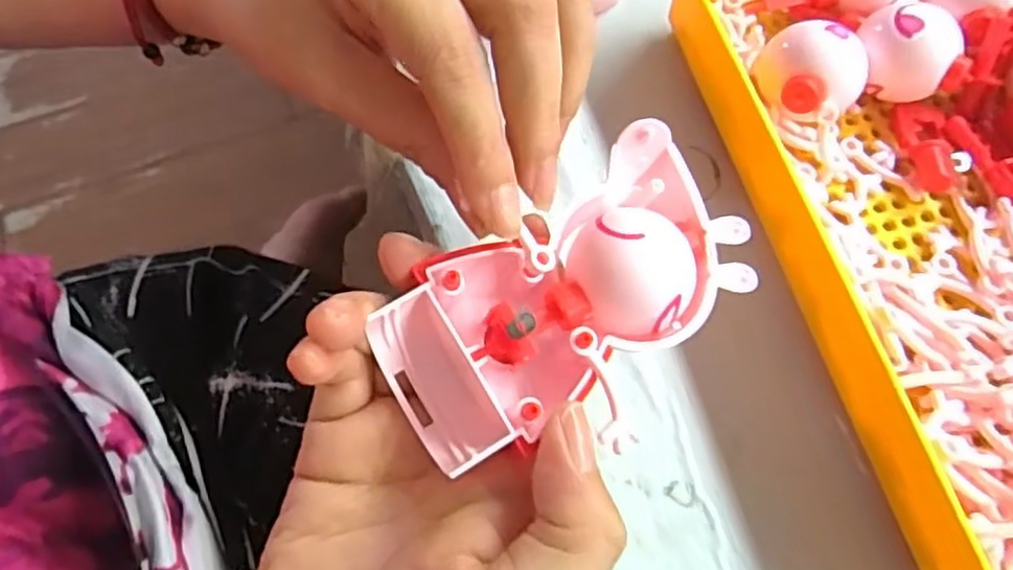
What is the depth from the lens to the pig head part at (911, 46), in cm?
25.4
